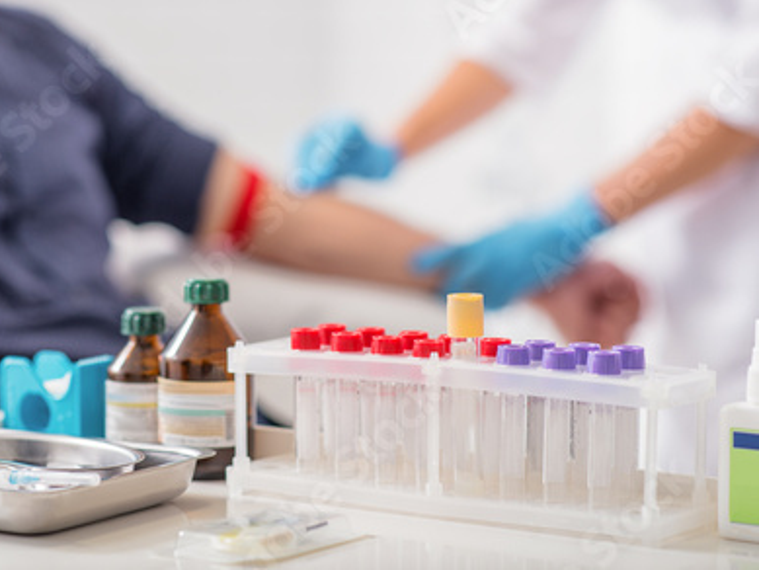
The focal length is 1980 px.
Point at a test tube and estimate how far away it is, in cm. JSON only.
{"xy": [465, 397], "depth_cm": 98.0}
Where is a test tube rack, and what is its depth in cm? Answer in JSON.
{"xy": [430, 446], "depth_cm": 98.5}
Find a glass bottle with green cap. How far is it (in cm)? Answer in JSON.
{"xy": [199, 379], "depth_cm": 108.2}
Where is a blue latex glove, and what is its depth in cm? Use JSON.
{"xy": [518, 254], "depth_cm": 202.1}
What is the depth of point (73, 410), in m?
1.147
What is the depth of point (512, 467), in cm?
97.5
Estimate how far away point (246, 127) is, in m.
2.090
